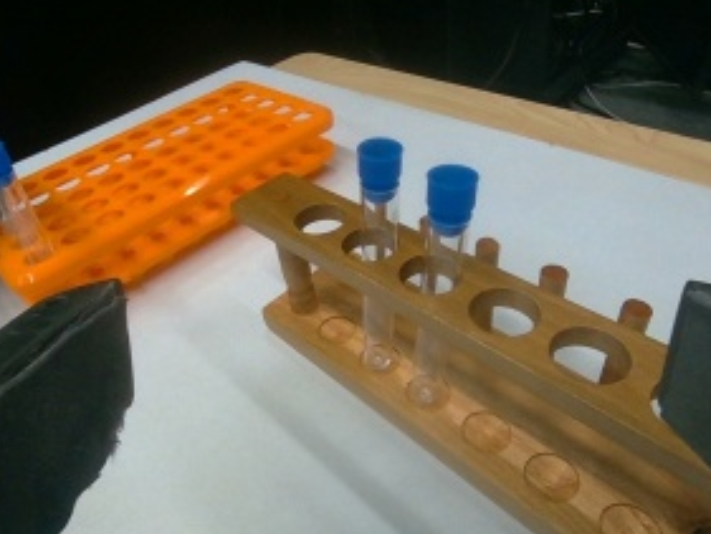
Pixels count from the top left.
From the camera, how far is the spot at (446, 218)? 17.6 centimetres
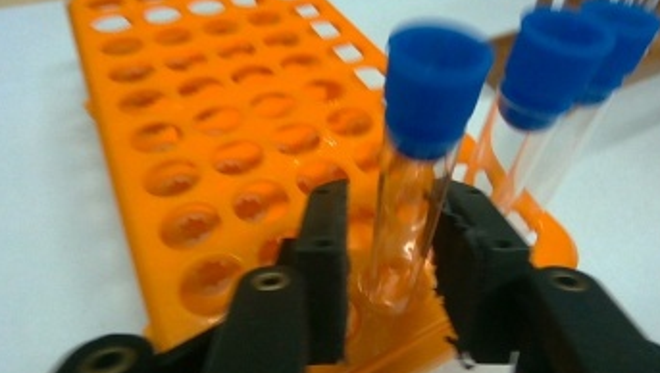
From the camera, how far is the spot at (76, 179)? 20.6 centimetres
